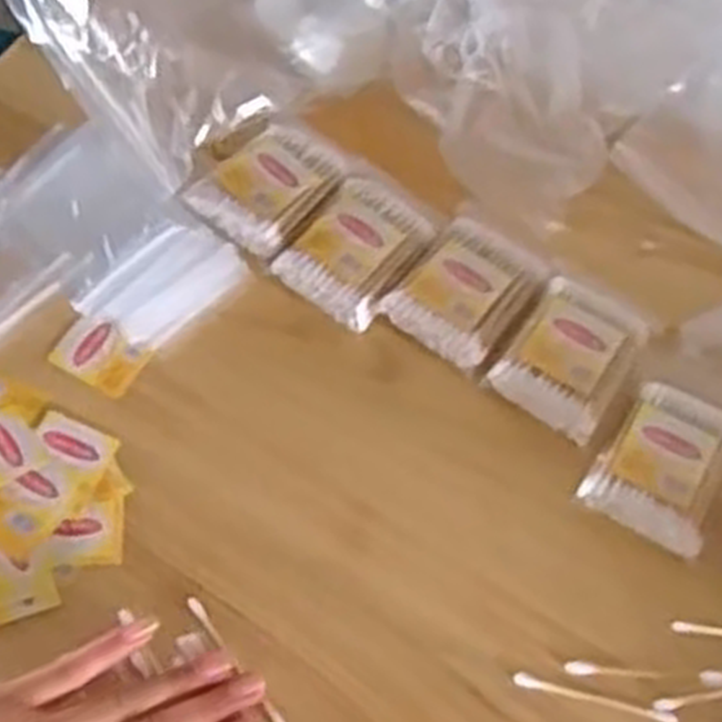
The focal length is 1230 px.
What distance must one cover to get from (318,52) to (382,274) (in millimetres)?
141

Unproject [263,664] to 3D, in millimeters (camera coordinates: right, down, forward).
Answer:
(-43, 135, 540)

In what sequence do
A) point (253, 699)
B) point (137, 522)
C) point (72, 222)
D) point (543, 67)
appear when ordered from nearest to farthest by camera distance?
point (253, 699) → point (137, 522) → point (72, 222) → point (543, 67)

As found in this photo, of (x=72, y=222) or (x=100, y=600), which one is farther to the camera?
(x=72, y=222)

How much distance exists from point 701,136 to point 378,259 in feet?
0.671

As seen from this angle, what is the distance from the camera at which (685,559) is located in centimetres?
58.9

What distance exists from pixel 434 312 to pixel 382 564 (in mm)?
136

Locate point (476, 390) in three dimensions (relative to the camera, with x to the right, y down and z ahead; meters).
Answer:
(0.057, 0.015, 0.623)

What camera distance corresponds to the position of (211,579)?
0.558 m

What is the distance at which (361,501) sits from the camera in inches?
23.27

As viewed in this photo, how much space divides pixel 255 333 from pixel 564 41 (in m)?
0.235

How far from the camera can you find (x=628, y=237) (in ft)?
2.269

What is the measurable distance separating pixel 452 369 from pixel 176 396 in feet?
0.458

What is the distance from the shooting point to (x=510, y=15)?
68.1cm

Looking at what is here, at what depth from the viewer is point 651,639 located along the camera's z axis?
56.7cm

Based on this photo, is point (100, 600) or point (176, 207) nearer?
point (100, 600)

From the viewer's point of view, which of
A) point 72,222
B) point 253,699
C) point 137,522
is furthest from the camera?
point 72,222

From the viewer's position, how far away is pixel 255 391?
0.617 m

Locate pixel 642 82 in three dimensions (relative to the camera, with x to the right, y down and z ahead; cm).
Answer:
(15.4, -15.3, 70.6)

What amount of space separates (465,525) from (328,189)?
7.82 inches

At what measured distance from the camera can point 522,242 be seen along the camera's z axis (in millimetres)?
665

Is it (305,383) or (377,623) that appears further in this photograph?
(305,383)

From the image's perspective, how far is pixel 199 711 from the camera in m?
0.508
